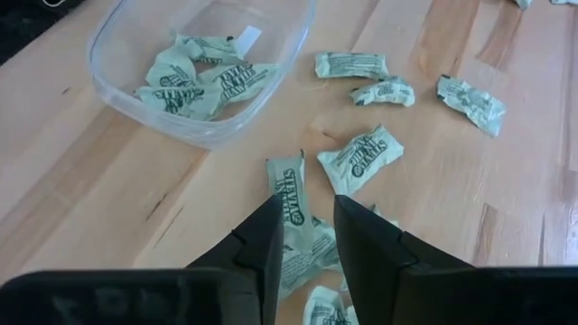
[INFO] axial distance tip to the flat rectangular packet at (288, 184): 6 centimetres
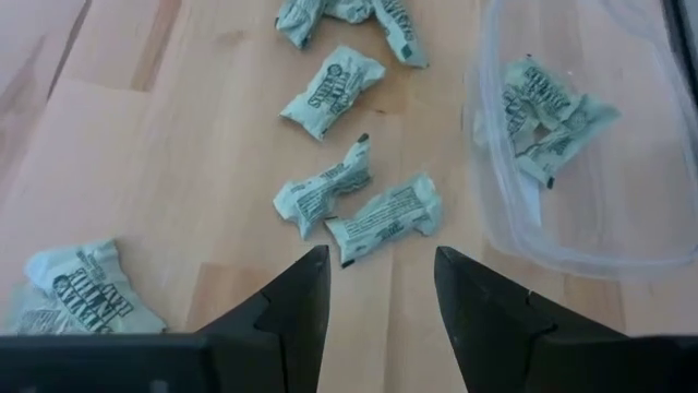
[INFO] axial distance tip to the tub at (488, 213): 7 centimetres
